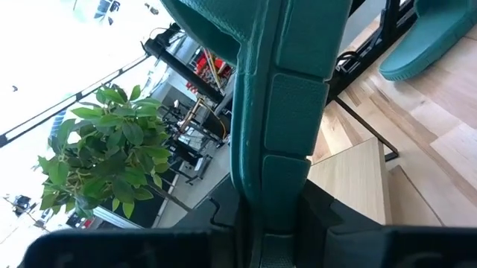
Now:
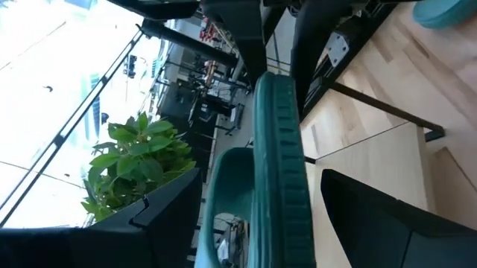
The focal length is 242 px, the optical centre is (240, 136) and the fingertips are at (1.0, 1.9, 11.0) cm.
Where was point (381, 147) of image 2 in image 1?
[347, 161]
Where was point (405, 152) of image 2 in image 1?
[368, 161]
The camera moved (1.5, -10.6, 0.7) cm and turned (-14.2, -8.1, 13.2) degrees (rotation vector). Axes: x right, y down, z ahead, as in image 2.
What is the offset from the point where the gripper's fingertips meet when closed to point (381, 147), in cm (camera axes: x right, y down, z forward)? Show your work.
Same point in image 1: (347, 161)
Lens distortion: small
Without the rotation = (347, 161) rotated by (14.2, 8.1, -13.2) degrees = (389, 69)
Disparity in y = 69 - 147 = -78 px
Pixels from centre = 69 - 136 = -67 px
Depth = (focal length * move down - pixels from centre * move ahead) / disparity = (242 * (-10.6) - (-67) * 0.7) / (-78) = (-2565.2 - (-46.9)) / (-78) = -2518.3 / (-78) = 32.3 cm
Right of the camera = (x - centre x) * depth / focal length = (381 - 240) * 32.3 / 242 = 18.8 cm
Down from the camera = (y - centre y) * depth / focal length = (147 - 136) * 32.3 / 242 = 1.5 cm
Offset = (right, down, depth) - fingertips = (18.8, 1.5, 32.3) - (1.0, 1.9, 11.0) = (17.8, -0.4, 21.3) cm
Between the fingers? no
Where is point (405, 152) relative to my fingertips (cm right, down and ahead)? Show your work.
Same point in image 1: (368, 161)
Lens distortion: small
Without the rotation = (368, 161) rotated by (14.2, 8.1, -13.2) degrees = (414, 63)
Disparity in y = 63 - 152 = -89 px
Pixels from centre = 63 - 136 = -73 px
Depth = (focal length * move down - pixels from centre * move ahead) / disparity = (242 * (-10.6) - (-73) * 0.7) / (-89) = (-2565.2 - (-51.1)) / (-89) = -2514.1 / (-89) = 28.2 cm
Right of the camera: about 19.4 cm
Down from the camera: about 2.0 cm
Offset = (right, down, depth) - fingertips = (19.4, 2.0, 28.2) - (1.0, 1.9, 11.0) = (18.4, 0.1, 17.2) cm
Between the fingers? no
